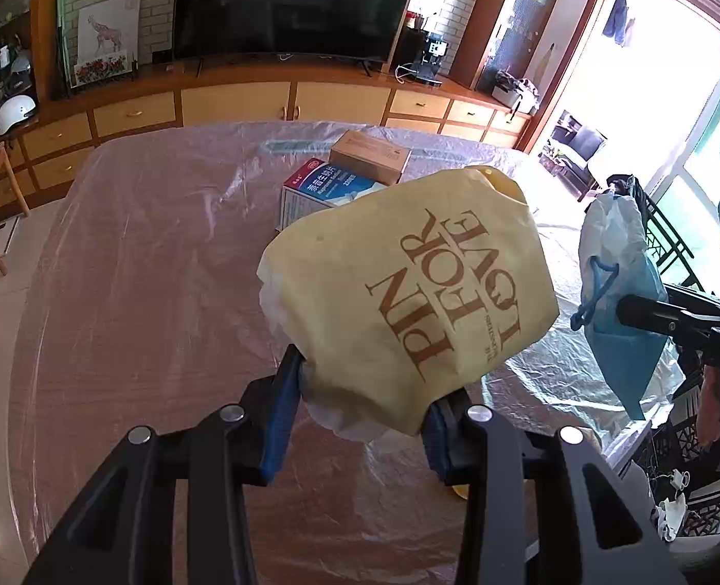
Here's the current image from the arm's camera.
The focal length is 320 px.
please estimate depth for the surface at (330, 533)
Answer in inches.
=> ~4.8 inches
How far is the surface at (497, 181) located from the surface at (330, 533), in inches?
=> ~7.1 inches
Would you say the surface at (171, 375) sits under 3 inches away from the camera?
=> no
